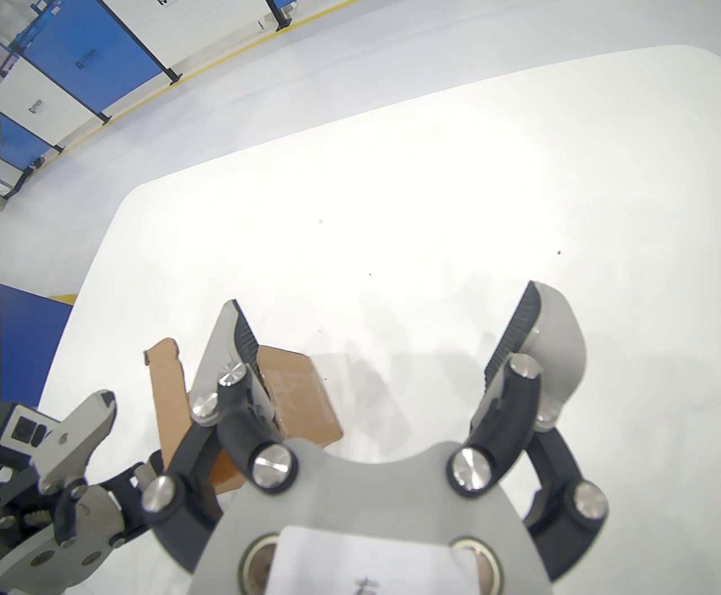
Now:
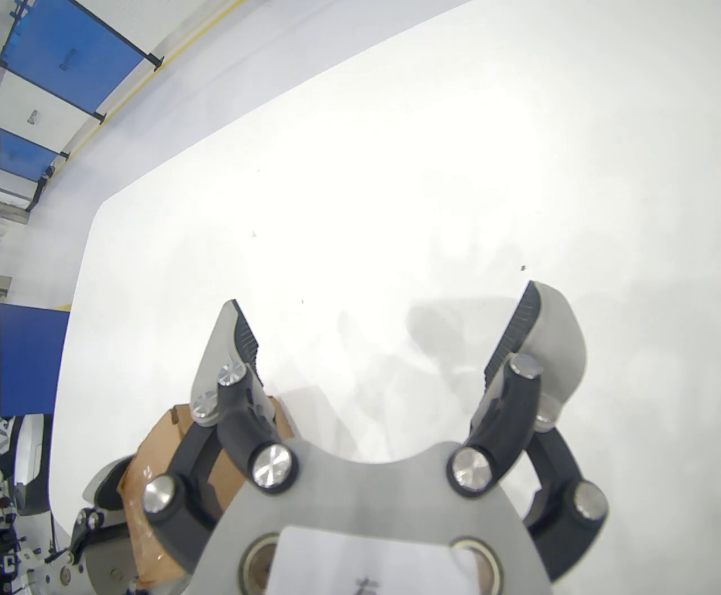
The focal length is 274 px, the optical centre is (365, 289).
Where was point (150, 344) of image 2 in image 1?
[193, 314]
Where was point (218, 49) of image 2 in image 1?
[239, 77]
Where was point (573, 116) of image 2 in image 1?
[593, 158]
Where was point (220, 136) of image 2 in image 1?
[284, 142]
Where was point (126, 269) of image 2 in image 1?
[166, 246]
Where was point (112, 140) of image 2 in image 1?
[113, 142]
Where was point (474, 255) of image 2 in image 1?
[525, 244]
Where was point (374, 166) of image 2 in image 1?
[438, 177]
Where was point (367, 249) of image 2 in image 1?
[433, 237]
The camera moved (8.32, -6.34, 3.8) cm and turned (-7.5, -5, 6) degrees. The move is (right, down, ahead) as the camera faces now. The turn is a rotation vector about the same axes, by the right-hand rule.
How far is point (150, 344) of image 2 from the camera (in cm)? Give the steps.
Match in image 1: (193, 314)
Lens distortion: too large to triangulate
Depth by eye ≈ 33.7 cm
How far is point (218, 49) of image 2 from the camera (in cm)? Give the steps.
Match in image 1: (239, 77)
Lens distortion: too large to triangulate
Depth by eye ≈ 205.9 cm
